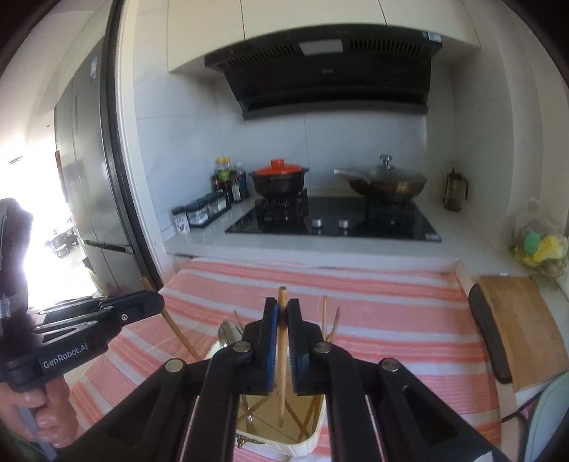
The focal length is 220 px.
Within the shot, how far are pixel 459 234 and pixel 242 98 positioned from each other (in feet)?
3.51

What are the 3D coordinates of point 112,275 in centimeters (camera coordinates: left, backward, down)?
(105.3, -106.4, 18.7)

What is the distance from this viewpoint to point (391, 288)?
49.8 centimetres

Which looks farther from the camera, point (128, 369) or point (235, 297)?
point (235, 297)

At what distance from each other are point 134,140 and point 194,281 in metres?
0.55

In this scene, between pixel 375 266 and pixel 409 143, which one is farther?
pixel 409 143

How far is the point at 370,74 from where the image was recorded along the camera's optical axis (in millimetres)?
622

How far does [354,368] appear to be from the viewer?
0.07 meters

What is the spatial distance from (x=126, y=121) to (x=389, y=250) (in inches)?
37.58

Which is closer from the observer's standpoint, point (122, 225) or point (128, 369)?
point (128, 369)

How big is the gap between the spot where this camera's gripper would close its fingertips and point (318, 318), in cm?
35.5

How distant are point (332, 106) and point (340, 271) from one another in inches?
28.66

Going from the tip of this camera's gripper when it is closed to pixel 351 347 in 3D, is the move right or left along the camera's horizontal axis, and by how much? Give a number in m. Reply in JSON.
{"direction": "right", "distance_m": 0.135}

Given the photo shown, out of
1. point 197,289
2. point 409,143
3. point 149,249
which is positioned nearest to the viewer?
point 197,289

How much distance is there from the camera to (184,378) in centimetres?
6.3

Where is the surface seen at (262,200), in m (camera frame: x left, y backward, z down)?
(0.073, -0.892, -0.186)

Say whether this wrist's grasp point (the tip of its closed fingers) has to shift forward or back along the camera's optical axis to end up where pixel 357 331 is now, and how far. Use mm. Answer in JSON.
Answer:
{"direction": "forward", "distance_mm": 276}

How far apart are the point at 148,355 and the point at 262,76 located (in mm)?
1058

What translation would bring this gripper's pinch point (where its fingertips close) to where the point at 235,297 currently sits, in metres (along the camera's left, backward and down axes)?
(0.118, -0.415, 0.097)

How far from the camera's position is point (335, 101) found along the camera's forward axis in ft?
2.58

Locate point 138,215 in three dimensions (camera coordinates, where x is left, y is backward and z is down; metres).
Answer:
(0.526, -0.682, -0.111)

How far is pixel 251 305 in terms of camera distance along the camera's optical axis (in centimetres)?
51.5

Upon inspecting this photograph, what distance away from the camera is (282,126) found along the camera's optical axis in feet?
3.26

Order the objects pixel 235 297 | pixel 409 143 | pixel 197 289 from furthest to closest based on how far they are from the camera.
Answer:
pixel 409 143 > pixel 197 289 > pixel 235 297

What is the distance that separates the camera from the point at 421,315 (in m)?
0.40

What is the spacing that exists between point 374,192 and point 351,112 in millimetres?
500

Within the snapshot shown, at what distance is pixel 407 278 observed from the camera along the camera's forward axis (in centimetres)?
51.4
